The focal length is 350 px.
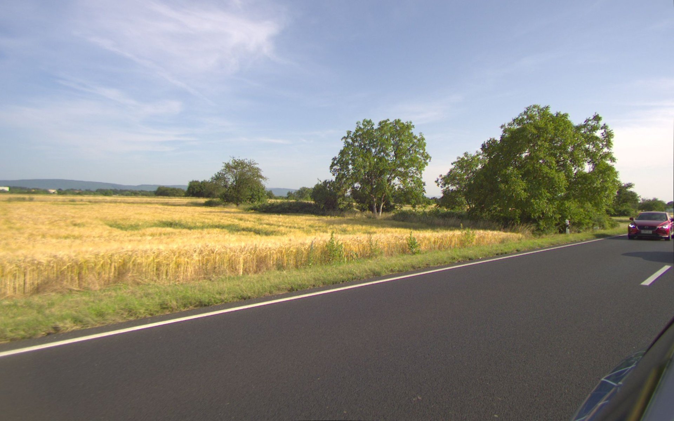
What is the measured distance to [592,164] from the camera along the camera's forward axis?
85.3 ft

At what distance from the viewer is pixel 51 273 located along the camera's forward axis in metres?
7.15

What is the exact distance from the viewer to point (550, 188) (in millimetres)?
22630

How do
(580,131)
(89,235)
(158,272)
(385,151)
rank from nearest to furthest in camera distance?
(158,272), (89,235), (580,131), (385,151)

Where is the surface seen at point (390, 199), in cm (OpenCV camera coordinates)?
(641, -78, 3872)

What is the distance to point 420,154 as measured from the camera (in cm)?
4052

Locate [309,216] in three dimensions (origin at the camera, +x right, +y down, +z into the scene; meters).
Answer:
(-2.33, 0.94, 34.69)

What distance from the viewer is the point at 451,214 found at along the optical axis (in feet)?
108

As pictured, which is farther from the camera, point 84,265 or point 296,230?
point 296,230

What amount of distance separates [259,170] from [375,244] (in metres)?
51.2

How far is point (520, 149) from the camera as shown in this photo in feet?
84.1

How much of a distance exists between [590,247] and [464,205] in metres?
25.0

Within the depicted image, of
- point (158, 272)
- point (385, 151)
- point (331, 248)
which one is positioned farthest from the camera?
point (385, 151)

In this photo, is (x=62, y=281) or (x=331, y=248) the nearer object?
(x=62, y=281)

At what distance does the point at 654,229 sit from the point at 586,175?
658cm

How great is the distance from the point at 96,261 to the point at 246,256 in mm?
3510

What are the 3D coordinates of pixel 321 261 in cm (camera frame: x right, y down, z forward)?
(-34, 164, 1087)

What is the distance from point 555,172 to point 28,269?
26.8 metres

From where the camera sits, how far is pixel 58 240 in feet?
41.6

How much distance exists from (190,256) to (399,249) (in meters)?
7.93

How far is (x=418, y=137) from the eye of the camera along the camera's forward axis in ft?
128

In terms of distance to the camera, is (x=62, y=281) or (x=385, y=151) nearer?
(x=62, y=281)

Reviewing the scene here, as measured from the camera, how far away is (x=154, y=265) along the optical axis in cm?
824
